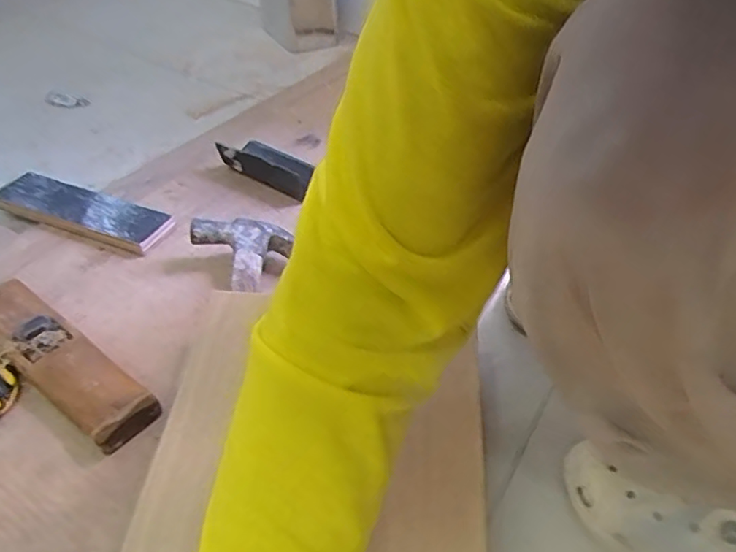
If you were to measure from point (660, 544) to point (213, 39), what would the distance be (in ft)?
3.535

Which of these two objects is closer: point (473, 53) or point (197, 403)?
point (473, 53)

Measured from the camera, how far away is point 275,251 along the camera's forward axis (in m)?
0.624

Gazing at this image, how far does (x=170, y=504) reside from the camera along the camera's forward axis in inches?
15.99

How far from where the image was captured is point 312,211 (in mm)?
289

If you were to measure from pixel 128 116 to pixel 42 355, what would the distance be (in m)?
0.517

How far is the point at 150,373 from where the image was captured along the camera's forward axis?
1.720 feet

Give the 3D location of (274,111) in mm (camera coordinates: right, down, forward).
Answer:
(-150, -266, 917)

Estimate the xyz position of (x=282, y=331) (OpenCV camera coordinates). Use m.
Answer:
(-0.041, 0.027, 0.279)

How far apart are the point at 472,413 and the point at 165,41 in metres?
0.841

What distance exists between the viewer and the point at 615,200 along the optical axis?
135 millimetres

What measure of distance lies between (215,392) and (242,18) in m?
0.943

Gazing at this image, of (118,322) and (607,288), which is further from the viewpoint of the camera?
(118,322)

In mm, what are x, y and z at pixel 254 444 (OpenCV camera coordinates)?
(-55, 83, 280)

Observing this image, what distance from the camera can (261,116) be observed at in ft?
2.956

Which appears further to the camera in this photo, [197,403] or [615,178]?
[197,403]

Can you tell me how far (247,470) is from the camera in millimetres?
279

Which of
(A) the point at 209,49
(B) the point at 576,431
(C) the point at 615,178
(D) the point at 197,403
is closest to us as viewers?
(C) the point at 615,178

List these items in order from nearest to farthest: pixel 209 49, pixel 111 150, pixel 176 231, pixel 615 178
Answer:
pixel 615 178
pixel 176 231
pixel 111 150
pixel 209 49

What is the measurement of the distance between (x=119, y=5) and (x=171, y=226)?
0.459m

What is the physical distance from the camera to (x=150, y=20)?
3.154ft

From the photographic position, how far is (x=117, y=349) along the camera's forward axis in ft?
1.769

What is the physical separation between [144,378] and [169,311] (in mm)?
84
